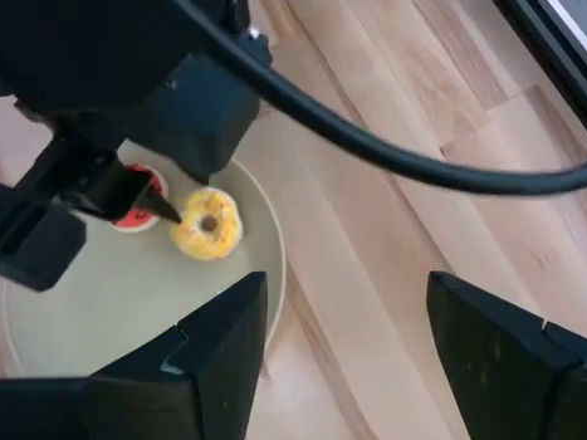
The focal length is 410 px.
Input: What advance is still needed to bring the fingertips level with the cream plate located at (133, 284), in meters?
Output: About 0.164 m.
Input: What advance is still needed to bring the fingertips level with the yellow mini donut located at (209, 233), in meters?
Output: About 0.165 m.
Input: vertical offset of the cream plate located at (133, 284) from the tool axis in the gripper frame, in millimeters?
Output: 86 mm down.
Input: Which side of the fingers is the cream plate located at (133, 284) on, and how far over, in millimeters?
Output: 143 mm to the left.
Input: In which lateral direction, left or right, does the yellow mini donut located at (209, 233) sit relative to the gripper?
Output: Left.
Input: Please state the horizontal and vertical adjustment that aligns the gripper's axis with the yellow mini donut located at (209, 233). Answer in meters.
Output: 0.085 m to the left / 0.047 m down.
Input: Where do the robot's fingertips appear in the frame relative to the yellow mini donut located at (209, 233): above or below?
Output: Below.
